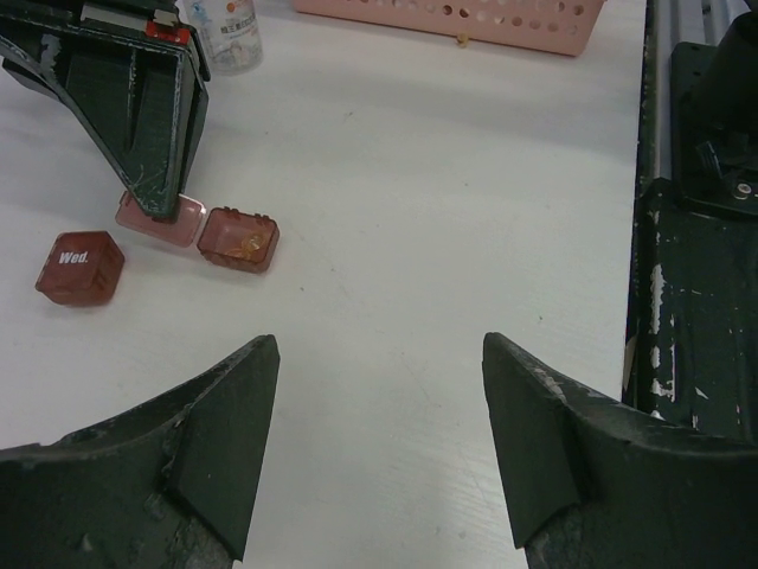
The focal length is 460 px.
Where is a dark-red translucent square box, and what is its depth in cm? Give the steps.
Pixel: (83, 267)
Opposite edges: (67, 305), (100, 231)
Size in the image = √((100 - 67)² + (305 - 231)²) = 81 px
True size ≈ 4.2 cm
Distance = focal length · true size / size in the image = 460 · 4.2 / 81 = 23.9 cm
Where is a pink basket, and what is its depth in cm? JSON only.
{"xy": [557, 26], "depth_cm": 37.4}
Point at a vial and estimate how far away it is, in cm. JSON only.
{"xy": [225, 24], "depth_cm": 33.9}
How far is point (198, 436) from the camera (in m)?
0.084
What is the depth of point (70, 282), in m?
0.229
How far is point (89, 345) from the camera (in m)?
0.234
